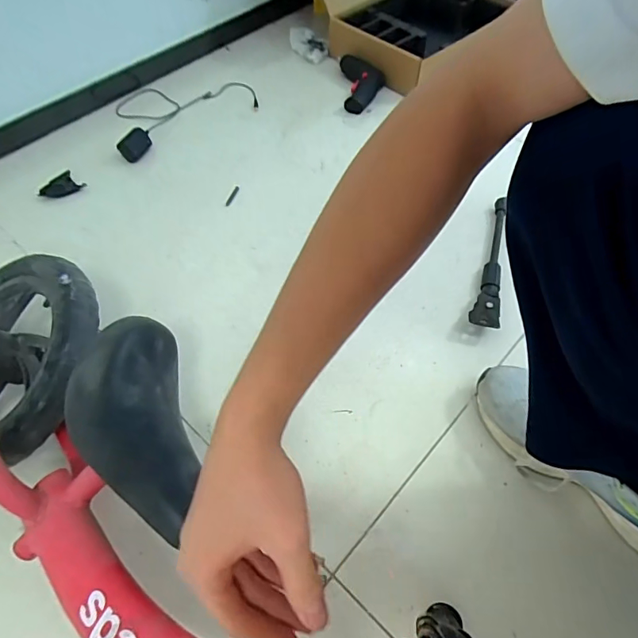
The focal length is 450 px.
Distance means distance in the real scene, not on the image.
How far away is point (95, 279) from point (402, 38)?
31.18 inches

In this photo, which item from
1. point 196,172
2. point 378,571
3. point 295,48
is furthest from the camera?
point 295,48

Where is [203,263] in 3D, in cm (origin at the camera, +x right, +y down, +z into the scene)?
(-18.3, -8.8, 71.2)

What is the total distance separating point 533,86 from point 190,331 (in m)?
0.532

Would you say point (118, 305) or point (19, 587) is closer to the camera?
point (19, 587)

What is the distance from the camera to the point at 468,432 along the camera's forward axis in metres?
0.561

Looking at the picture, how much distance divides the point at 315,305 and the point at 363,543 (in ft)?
1.159

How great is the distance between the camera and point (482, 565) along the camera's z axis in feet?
1.612

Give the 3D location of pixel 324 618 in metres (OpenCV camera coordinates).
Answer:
(0.003, 0.172, 0.258)

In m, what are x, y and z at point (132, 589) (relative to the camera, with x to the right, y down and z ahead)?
(-0.155, 0.225, 0.374)

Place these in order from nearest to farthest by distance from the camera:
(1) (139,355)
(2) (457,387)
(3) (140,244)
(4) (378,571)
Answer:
(1) (139,355) → (4) (378,571) → (2) (457,387) → (3) (140,244)

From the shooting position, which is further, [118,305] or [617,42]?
[118,305]

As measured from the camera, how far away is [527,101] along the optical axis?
223mm

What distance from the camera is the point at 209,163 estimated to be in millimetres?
815

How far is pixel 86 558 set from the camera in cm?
39.0

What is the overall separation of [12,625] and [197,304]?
1.363 ft

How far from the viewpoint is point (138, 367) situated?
16.71 inches

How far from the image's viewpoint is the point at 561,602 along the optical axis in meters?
0.473

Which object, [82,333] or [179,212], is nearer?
[82,333]

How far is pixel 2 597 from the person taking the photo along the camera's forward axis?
0.467m

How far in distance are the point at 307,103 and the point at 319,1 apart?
1.243 ft

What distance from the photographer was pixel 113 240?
730 millimetres

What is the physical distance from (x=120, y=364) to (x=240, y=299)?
281 mm
